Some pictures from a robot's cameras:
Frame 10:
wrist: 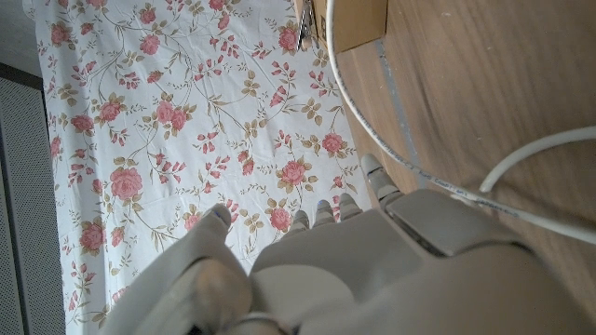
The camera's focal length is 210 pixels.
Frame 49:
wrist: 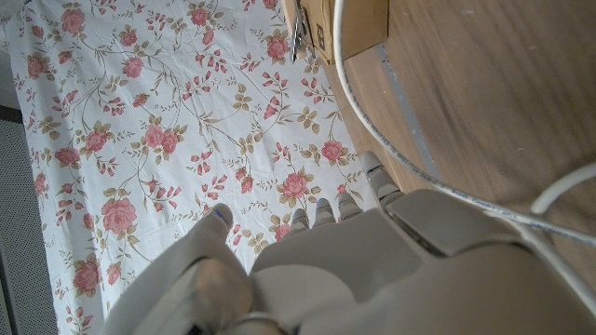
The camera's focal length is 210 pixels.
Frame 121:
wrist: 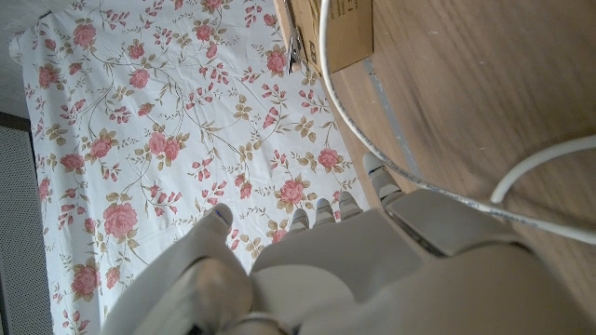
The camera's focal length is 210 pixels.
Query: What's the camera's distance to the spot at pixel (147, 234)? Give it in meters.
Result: ~0.517 metres.
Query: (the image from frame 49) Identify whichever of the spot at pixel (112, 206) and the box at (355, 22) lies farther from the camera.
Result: The spot at pixel (112, 206).
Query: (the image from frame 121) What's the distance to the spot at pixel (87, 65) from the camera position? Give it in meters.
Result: ~0.638 metres.
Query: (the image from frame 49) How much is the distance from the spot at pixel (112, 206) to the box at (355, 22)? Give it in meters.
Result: ~0.637 metres.
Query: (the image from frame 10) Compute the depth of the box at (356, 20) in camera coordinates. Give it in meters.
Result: ~0.202 metres.
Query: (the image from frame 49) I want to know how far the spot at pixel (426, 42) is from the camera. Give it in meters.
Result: ~0.160 metres.
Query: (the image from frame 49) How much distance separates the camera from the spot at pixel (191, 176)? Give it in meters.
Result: ~0.517 metres.
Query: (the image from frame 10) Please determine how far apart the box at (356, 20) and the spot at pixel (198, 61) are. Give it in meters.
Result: ~0.520 metres.
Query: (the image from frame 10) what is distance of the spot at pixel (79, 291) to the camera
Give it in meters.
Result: ~0.517 metres.
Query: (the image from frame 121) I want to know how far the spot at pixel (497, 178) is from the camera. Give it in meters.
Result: ~0.136 metres.
